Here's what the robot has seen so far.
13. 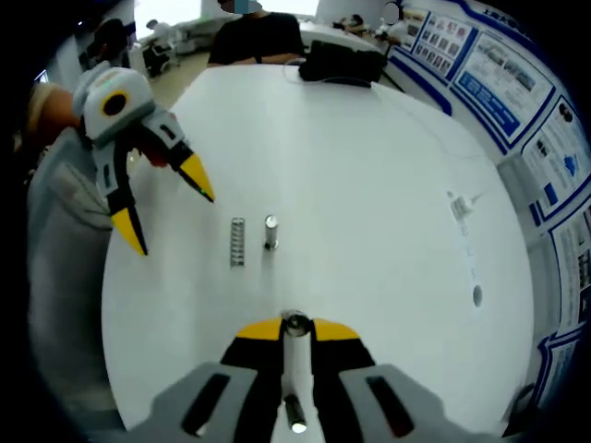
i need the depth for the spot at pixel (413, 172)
31.0 centimeters.

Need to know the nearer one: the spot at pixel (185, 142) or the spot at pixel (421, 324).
The spot at pixel (185, 142).

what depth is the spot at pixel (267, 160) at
26.3 centimeters.

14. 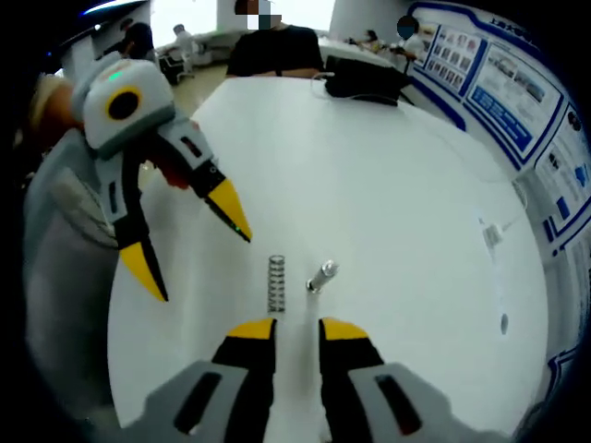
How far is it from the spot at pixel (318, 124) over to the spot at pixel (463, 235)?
32.2 centimeters.

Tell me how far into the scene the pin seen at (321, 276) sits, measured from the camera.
13.5 centimeters.

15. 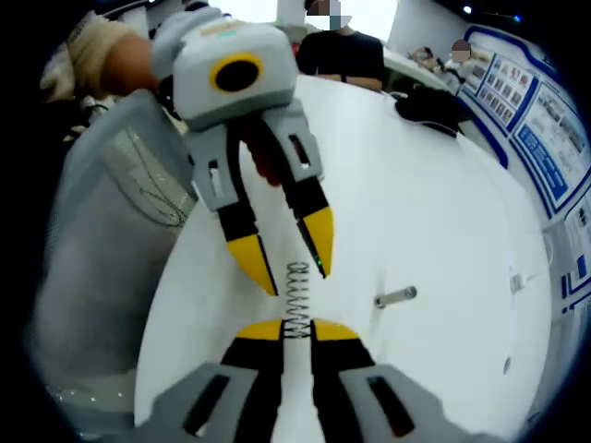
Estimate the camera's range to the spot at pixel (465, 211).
26.1 centimeters.

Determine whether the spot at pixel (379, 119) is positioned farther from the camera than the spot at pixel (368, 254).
Yes.

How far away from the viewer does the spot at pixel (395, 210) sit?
24.1 centimeters.

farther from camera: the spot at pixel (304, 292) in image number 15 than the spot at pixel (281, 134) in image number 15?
Yes.

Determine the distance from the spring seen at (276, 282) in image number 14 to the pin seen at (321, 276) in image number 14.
5.5 centimeters.

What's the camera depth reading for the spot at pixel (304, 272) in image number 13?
20.5 centimeters.

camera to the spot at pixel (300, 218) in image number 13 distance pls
23.2 centimeters.

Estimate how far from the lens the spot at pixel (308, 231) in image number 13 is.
22.7 centimeters.

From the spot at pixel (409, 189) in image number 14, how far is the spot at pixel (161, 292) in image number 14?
32.8 centimeters.

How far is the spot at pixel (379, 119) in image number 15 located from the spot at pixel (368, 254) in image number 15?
32.9 centimeters.

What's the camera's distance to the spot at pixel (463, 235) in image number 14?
23.6 centimeters.

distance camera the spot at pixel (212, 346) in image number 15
14.8 centimeters.

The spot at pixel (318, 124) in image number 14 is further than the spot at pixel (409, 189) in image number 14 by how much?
5.7 centimeters.

